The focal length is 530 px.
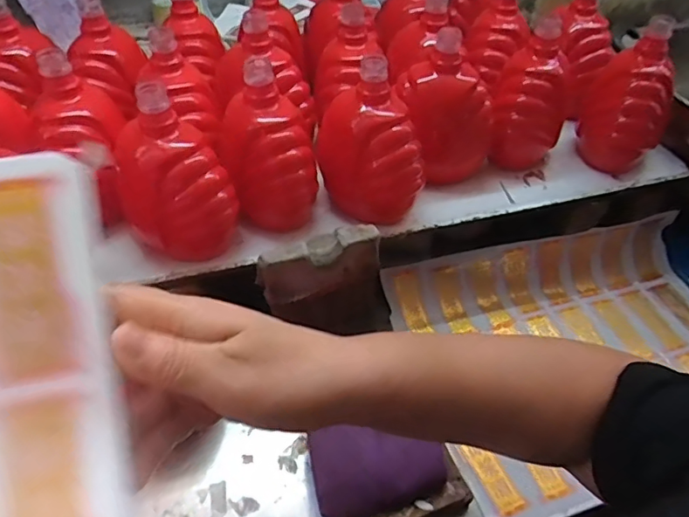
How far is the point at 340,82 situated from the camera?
2.032ft

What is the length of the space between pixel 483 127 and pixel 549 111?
77mm

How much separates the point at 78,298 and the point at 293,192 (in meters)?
0.309

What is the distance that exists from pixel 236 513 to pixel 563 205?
1.604ft

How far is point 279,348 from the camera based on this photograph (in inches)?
10.05

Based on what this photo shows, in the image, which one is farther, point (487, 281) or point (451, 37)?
point (487, 281)

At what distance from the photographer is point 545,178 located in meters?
0.643

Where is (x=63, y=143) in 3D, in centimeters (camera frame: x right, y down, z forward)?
(-27.0, -11.0, 51.4)

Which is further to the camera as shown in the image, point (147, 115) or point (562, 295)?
point (562, 295)

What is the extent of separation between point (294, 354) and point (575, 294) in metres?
0.545

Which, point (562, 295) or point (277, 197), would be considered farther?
point (562, 295)

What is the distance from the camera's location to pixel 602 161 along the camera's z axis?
65.8 centimetres

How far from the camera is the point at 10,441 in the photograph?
0.752 ft

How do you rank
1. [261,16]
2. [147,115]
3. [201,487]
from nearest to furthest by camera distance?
[147,115] → [201,487] → [261,16]

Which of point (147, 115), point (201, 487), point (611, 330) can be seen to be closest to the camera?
point (147, 115)

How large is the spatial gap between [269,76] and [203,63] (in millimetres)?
216

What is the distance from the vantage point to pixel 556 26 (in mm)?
579

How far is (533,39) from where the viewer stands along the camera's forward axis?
59.9 centimetres

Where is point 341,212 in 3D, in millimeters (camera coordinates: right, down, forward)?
(-3, -51, 591)

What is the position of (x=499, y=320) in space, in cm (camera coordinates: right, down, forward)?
(19.4, 7.7, 65.5)

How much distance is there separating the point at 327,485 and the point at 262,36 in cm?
46.9

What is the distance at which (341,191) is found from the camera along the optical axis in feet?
1.895

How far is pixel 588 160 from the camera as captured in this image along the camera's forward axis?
0.675 m
